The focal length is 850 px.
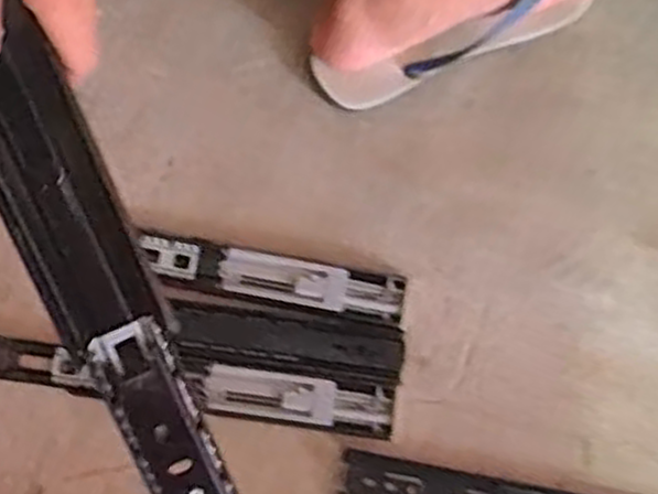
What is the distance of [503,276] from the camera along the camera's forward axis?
2.494 feet

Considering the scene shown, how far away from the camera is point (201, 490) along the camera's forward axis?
1.120 feet

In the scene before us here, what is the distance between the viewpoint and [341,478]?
678 mm

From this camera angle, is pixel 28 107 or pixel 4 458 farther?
pixel 4 458

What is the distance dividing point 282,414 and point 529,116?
1.090 feet

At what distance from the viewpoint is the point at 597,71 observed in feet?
2.736

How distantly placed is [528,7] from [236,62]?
240 mm

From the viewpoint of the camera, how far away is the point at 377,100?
76.8cm

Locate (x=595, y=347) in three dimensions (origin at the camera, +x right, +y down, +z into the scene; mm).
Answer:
(203, 85, 763)

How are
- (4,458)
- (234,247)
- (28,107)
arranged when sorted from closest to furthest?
(28,107), (4,458), (234,247)

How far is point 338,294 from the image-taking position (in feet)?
2.348

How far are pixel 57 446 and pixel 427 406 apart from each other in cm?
29.4

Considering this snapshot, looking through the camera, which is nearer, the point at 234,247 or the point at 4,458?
the point at 4,458

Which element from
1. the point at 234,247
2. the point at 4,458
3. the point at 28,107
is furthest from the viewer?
the point at 234,247

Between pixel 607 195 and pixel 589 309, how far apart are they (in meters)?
0.100

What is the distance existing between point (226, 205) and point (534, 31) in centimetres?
30.0

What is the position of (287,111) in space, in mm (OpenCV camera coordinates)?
(-41, -113, 754)

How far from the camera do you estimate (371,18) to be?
0.728m

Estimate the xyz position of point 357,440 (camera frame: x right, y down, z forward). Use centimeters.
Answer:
(1.9, 15.3, 68.8)

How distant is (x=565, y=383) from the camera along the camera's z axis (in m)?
0.747

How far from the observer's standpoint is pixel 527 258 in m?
0.771

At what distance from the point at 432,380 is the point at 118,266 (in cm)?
44.1
